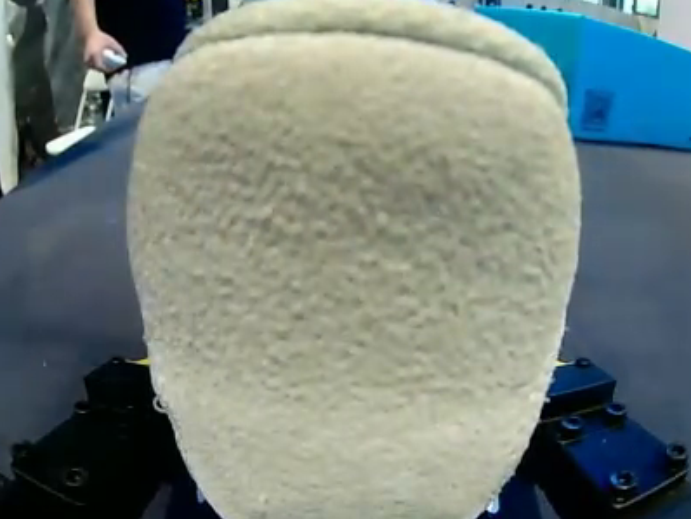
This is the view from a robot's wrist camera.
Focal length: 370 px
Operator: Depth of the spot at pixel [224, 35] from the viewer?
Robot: 1.7 inches
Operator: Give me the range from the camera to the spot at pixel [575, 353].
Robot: 5.4 inches
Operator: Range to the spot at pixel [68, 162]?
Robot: 13.4 inches
